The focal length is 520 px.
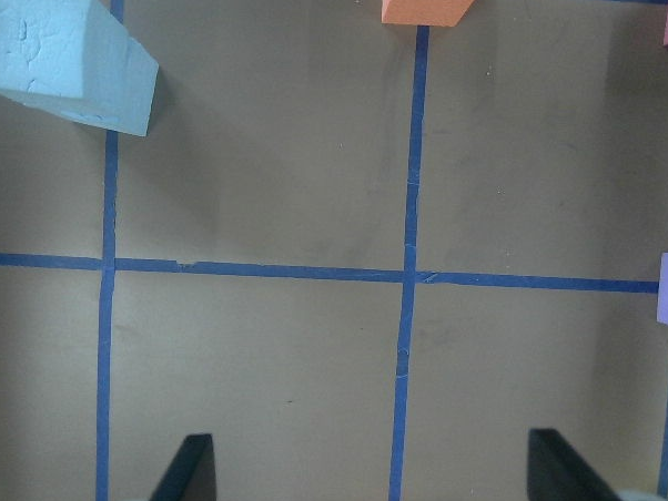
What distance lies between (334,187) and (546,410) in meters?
0.26

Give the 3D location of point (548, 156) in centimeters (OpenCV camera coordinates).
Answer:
(17.6, -7.7, 42.6)

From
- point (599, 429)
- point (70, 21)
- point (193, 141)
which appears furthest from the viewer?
point (599, 429)

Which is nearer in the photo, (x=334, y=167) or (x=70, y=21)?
(x=70, y=21)

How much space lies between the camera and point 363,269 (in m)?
0.42

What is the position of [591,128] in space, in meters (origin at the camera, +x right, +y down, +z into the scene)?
(0.212, -0.101, 0.427)

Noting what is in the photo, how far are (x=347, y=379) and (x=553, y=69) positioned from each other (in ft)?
1.00

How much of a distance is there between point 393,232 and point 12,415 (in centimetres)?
34.7

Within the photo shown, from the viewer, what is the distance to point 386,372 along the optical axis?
0.43m

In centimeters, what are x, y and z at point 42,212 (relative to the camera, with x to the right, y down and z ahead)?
(-23.3, -3.1, 41.1)

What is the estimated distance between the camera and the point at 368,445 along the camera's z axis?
43.4 cm

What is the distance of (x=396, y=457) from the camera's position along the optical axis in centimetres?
43.6

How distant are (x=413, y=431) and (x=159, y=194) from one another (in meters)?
0.29

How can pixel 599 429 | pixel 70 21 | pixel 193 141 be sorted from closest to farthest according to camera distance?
pixel 70 21 → pixel 193 141 → pixel 599 429

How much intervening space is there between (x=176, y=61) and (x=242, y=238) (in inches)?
5.87

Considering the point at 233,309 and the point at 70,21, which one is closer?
the point at 70,21

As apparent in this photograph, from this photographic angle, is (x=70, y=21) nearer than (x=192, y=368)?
Yes

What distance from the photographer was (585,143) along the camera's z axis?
1.401 ft

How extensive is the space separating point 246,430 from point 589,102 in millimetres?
392

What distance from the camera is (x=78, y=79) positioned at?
29.1 centimetres

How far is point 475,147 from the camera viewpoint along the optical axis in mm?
423

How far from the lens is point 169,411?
0.42 metres

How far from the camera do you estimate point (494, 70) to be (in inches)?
16.54
